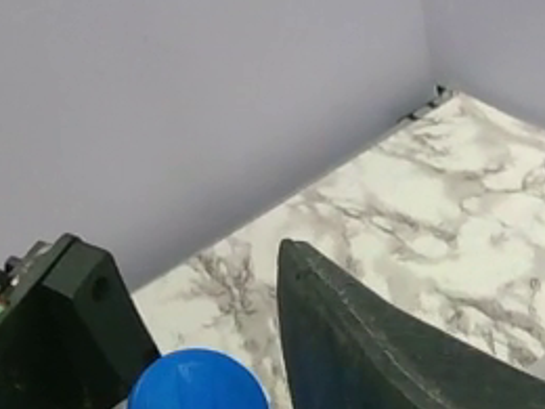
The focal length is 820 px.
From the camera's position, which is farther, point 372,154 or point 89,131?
point 372,154

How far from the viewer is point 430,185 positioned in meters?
0.871

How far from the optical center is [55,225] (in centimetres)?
79.6

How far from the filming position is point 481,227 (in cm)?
81.4

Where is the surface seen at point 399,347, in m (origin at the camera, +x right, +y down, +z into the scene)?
(0.014, 0.016, 0.097)

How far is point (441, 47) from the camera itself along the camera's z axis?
0.967m

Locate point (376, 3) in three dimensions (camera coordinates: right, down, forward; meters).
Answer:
(0.110, -0.218, 0.908)

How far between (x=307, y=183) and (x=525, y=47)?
0.889ft

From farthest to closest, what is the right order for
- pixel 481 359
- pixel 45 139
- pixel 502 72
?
pixel 502 72, pixel 45 139, pixel 481 359

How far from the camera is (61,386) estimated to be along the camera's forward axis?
0.813 ft

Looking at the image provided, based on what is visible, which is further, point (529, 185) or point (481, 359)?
point (529, 185)

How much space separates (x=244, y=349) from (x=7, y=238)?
24.9 cm

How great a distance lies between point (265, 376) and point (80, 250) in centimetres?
51.7

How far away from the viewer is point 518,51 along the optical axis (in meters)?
0.874

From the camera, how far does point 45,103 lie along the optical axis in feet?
2.400

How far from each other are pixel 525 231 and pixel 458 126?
17.3 centimetres

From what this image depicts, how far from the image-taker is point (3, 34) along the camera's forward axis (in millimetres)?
678

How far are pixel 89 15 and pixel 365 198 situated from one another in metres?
0.344

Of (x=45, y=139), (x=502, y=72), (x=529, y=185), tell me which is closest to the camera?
(x=45, y=139)

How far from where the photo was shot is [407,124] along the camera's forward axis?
956 millimetres

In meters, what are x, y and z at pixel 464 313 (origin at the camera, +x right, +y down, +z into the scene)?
(0.160, 0.092, 0.743)

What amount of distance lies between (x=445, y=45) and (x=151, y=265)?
0.412 meters
